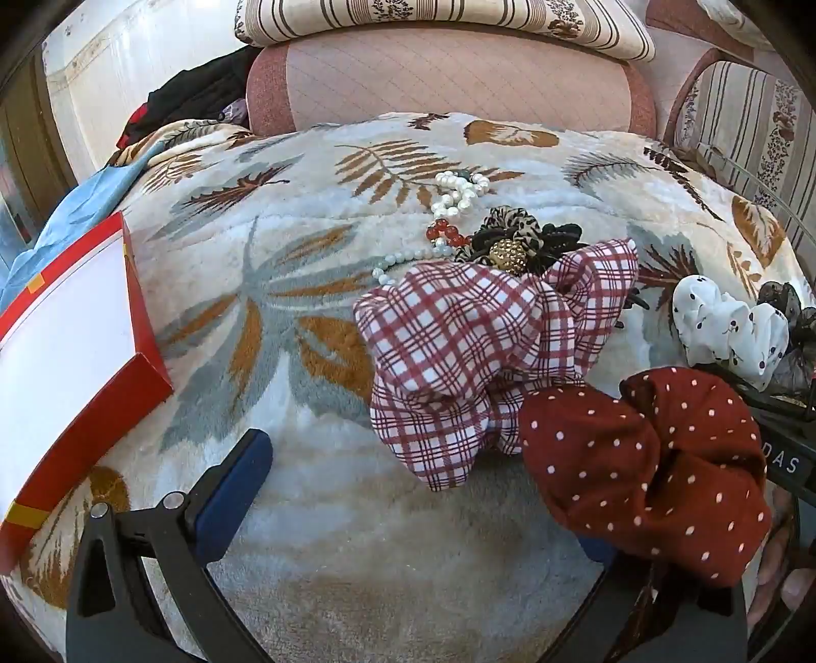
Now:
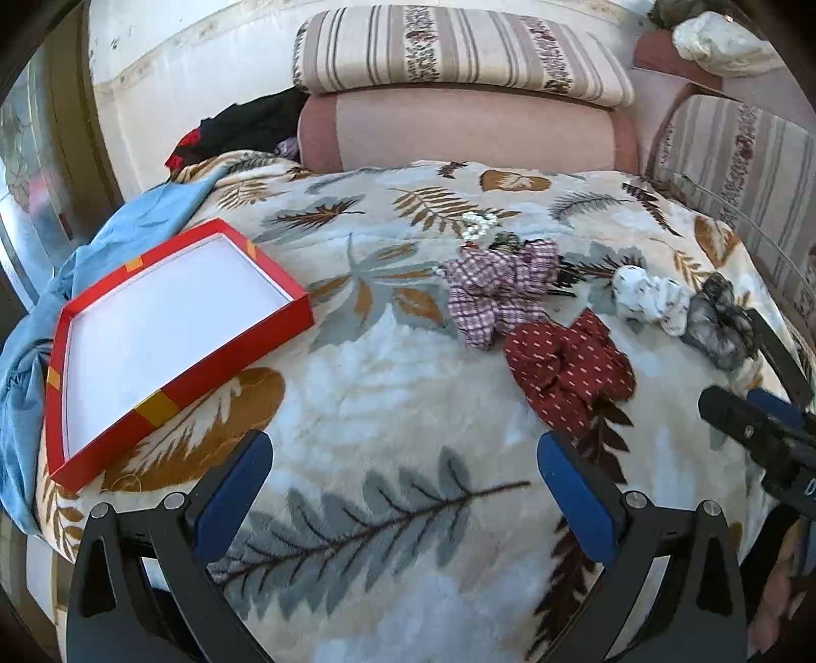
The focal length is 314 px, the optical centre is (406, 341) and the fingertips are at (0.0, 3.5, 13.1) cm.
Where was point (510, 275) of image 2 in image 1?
[530, 345]
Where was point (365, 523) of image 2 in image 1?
out of view
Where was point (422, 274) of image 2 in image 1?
[353, 284]
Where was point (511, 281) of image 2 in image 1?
[531, 359]
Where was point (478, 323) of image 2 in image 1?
[438, 457]
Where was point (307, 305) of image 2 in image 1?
[159, 360]
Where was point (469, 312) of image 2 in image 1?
[420, 429]
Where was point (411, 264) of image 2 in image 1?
[338, 265]
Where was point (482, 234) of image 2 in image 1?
[464, 206]
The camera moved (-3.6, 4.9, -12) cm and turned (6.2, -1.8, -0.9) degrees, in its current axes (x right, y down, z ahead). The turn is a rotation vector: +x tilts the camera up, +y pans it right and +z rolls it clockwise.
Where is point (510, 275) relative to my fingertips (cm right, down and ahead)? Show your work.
Match in image 1: (530, 345)
Lens distortion: small
Corrected for the turn = (530, 345) rotated by (-6.2, 1.8, 0.9) degrees = (542, 382)
Parallax in y = 382 - 275 = 107 px
Pixels from centre = 382 - 341 = 41 px
Depth = (focal length * move down - pixels from centre * move ahead) / parallax = (314 * 4.9 - 41 * (-12)) / 107 = (1538.6 - (-492)) / 107 = 2030.6 / 107 = 19.0 cm
Right of the camera: about 6.7 cm
Down from the camera: about -4.2 cm
Offset = (right, down, depth) - fingertips = (6.7, -4.2, 19.0) - (0.0, 3.5, 13.1) = (6.7, -7.7, 5.9) cm
Is that point where the fingertips would close? no
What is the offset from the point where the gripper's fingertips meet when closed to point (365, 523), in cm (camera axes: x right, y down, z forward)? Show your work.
Match in image 1: out of view, so can't triangulate
Depth by eye: about 13.6 cm
Right of the camera: about -2.0 cm
Down from the camera: about 9.0 cm
Offset = (right, down, depth) - fingertips = (-2.0, 9.0, 13.6) - (0.0, 3.5, 13.1) = (-2.0, 5.5, 0.5) cm
Is that point where the fingertips would close? no
